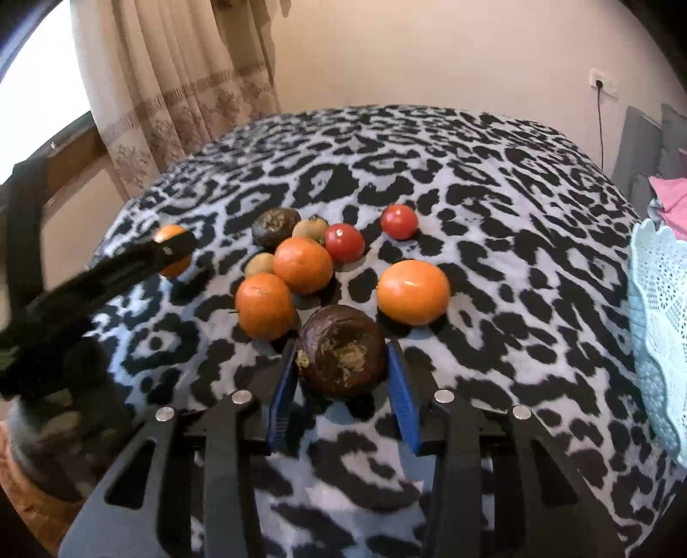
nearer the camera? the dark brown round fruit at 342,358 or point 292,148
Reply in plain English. Comparing the dark brown round fruit at 342,358 and point 292,148, the smaller distance from the camera belongs to the dark brown round fruit at 342,358.
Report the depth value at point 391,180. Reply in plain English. The camera sees point 391,180 at a depth of 23.9 centimeters.
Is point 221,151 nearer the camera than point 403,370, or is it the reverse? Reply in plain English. Checking point 221,151 against point 403,370, the one with less depth is point 403,370.
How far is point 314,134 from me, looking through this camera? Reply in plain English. Measured from the camera, point 314,134 is 35.1 centimeters away.
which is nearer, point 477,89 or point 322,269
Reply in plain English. From the camera's viewpoint, the closer of point 477,89 and point 322,269 is point 322,269.
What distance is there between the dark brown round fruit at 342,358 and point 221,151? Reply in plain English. Measured in 3D, the distance from the dark brown round fruit at 342,358 to point 221,151 is 43.6 centimeters.
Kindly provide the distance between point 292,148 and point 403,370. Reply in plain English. distance from point 292,148 to point 403,370 is roughly 33.2 centimeters
